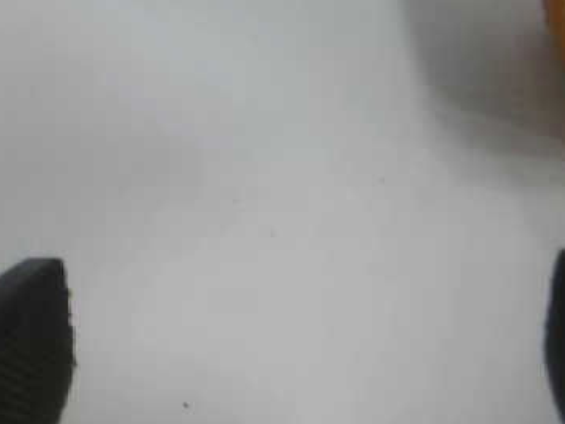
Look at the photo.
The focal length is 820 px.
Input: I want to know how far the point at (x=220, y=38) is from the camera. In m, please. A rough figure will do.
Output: Approx. 0.50 metres.
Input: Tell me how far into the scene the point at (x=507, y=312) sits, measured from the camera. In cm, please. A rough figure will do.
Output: Approx. 39 centimetres.
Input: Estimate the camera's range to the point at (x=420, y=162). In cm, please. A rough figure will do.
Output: Approx. 45 centimetres.
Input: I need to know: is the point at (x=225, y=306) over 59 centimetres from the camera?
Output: Nope.
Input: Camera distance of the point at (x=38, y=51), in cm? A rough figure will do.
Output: Approx. 50 centimetres.
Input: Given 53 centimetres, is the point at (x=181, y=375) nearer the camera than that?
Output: Yep.
